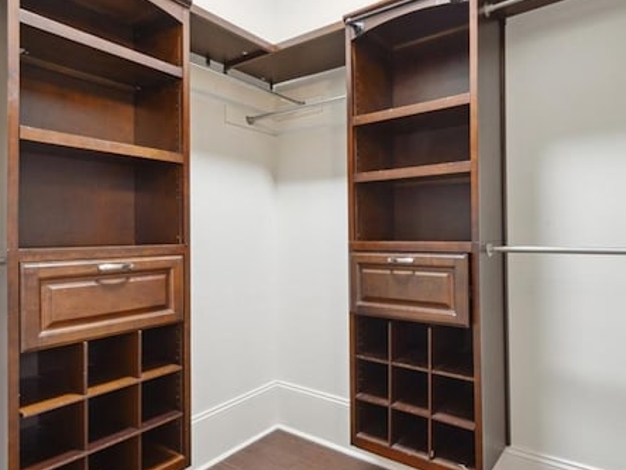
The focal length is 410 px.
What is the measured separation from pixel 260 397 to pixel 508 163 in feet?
6.51

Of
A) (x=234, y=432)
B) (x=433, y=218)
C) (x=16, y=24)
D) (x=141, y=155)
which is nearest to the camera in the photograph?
(x=16, y=24)

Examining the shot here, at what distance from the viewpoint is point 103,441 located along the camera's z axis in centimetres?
153

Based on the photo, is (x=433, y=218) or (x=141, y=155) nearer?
(x=141, y=155)

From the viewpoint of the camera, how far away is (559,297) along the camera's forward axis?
1732 mm

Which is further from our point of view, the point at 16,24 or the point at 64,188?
the point at 64,188

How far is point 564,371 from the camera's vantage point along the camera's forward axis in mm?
1713

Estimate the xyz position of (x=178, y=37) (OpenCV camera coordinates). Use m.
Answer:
(-0.55, -0.81, 1.78)

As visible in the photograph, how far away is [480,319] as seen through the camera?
1537 mm

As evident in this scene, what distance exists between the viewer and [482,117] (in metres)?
1.62

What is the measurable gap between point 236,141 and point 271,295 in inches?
39.2

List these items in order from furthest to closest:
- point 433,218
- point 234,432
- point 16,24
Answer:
point 234,432
point 433,218
point 16,24

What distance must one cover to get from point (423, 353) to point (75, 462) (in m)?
1.43

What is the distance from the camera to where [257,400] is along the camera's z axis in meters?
2.59

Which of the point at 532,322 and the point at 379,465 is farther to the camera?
the point at 379,465

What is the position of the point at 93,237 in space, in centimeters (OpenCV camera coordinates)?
(-92, 2, 183)

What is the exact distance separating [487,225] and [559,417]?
930mm

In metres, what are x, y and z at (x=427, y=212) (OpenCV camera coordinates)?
(0.58, -0.11, 2.01)

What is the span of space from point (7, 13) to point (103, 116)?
20.9 inches

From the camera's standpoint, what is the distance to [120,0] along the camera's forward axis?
5.63 feet

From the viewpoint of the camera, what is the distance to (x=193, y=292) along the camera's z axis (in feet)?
7.45

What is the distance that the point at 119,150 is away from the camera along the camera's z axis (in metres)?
1.60

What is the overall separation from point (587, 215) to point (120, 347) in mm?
1993
